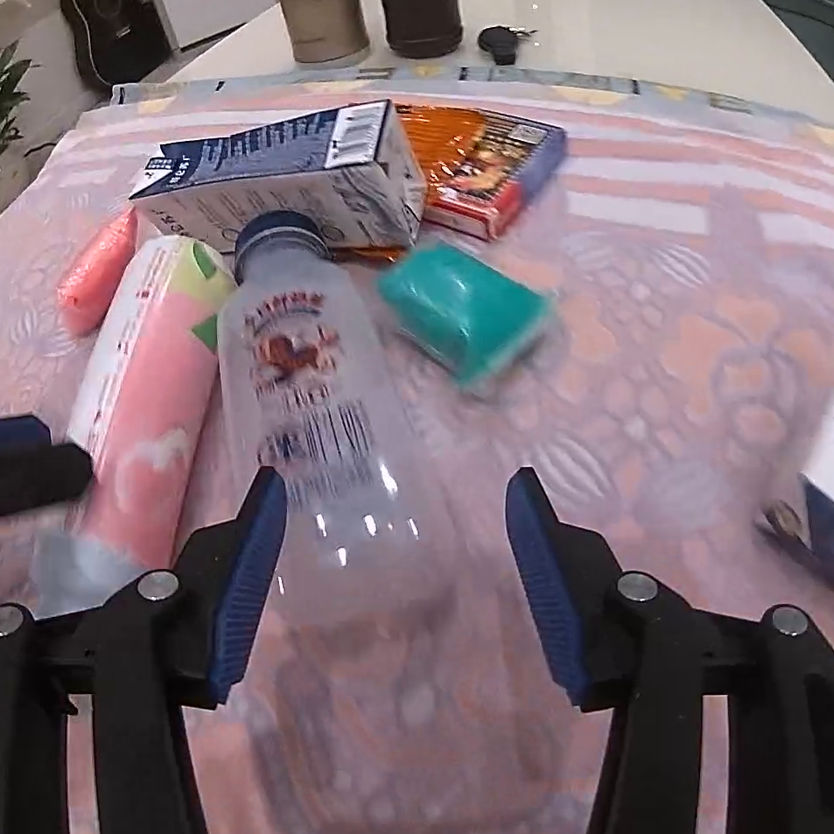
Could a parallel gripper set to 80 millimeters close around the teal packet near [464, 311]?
yep

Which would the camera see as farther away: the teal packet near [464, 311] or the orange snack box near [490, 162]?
the orange snack box

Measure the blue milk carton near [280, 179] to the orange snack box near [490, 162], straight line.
107 millimeters

